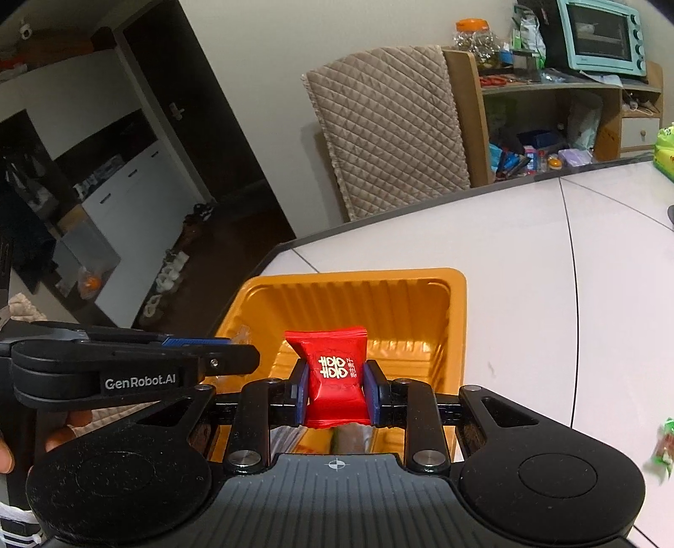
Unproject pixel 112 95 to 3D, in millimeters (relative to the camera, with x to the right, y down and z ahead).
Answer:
(-1807, -1576, 1664)

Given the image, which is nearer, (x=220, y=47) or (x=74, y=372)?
(x=74, y=372)

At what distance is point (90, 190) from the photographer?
1621 mm

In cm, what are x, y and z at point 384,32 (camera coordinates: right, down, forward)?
(16.0, -88.3, 79.5)

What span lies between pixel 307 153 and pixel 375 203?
0.380 m

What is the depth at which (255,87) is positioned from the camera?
95.2cm

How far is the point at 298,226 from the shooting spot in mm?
1421

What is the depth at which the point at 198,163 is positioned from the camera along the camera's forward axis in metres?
2.609

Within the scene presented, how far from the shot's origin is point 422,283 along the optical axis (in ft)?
0.813

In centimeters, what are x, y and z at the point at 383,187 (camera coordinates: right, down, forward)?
(15.0, -34.4, 99.3)

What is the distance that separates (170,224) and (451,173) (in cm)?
223.9

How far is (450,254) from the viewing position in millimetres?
350

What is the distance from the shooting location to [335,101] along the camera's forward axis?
0.816 meters

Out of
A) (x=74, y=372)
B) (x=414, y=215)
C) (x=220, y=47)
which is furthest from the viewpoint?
(x=220, y=47)

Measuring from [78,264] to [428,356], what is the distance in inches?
88.12

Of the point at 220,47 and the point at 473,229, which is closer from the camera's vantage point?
the point at 473,229

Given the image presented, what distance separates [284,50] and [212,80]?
173.6cm

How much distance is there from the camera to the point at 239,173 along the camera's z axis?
2.673 metres

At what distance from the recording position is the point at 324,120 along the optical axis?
850mm

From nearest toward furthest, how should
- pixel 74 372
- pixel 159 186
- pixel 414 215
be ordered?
pixel 74 372
pixel 414 215
pixel 159 186

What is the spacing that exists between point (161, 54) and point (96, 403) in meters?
3.028

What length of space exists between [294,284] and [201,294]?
1.744m

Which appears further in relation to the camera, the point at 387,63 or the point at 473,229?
the point at 387,63
